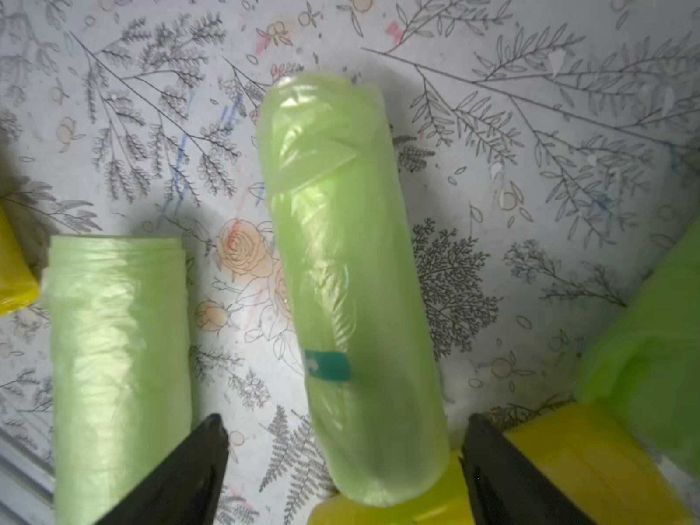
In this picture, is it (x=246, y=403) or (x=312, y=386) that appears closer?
(x=312, y=386)

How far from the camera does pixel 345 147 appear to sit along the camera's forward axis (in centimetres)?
9.5

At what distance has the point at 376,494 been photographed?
0.10m

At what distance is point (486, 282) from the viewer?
138mm

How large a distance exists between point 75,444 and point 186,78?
16.5 centimetres

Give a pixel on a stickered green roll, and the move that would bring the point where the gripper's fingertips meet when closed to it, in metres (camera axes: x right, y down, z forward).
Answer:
[338, 254], offset (-0.003, -0.053, 0.005)

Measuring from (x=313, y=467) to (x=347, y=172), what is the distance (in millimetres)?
146

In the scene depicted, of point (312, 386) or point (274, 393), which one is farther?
point (274, 393)

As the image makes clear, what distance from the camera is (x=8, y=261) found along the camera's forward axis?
15.3 centimetres

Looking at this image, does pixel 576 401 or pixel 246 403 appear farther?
pixel 246 403

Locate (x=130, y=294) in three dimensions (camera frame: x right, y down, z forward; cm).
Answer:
(-9.1, 1.2, 11.9)

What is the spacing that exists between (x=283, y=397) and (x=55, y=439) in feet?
0.33

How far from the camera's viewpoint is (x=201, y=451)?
79 millimetres

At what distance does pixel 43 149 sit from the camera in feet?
0.54

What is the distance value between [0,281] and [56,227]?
0.118 ft

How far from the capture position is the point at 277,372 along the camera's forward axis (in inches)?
6.16

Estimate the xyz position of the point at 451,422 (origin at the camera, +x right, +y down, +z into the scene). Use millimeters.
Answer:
(50, 74, 147)

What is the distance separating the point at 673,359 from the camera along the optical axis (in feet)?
0.32
